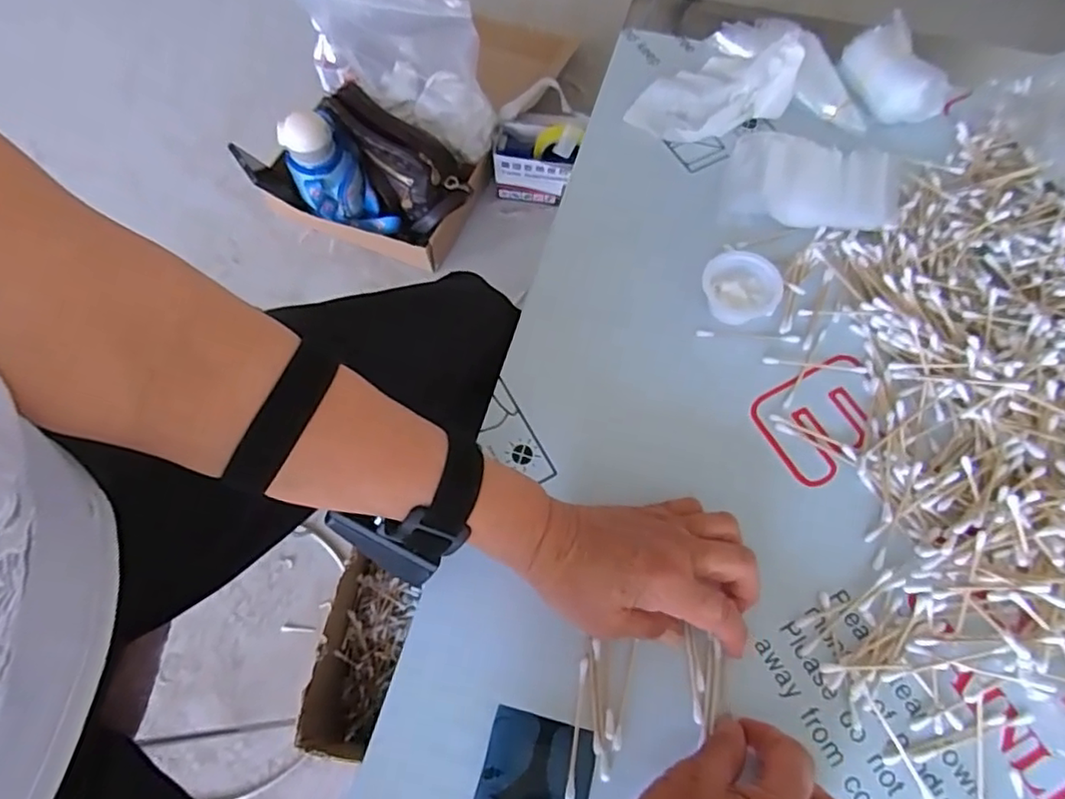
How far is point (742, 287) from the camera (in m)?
0.432
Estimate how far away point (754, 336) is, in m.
0.441
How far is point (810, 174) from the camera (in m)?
0.469
